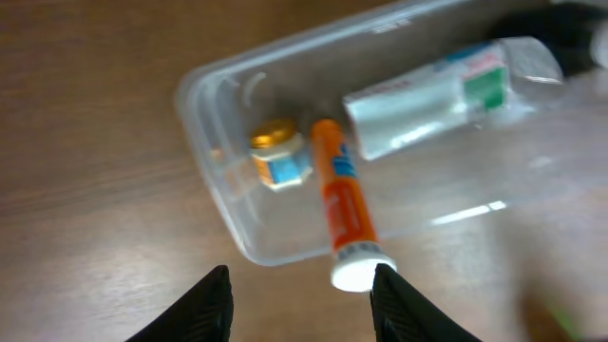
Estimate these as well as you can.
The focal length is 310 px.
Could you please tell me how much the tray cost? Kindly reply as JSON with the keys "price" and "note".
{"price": null, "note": "The photo doesn't show what the tray cost, so I can't tell."}
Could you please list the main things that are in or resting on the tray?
A small lidded jar, a capped tube, a bottle-like container with a see-through end, and a dark object
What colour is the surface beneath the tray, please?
Brown
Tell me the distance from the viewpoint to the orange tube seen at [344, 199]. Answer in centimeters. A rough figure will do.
19 centimeters
